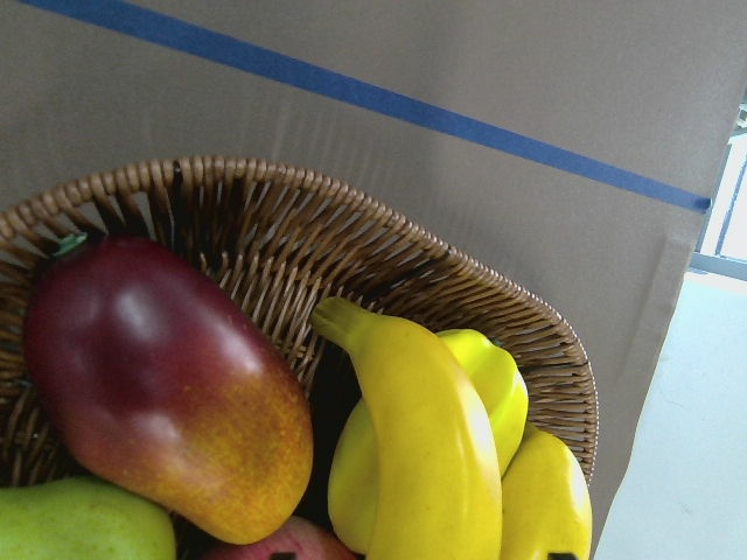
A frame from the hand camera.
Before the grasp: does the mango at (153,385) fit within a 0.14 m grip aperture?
yes

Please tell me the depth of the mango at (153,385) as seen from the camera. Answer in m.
~0.152 m

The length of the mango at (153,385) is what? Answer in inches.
~4.3 in

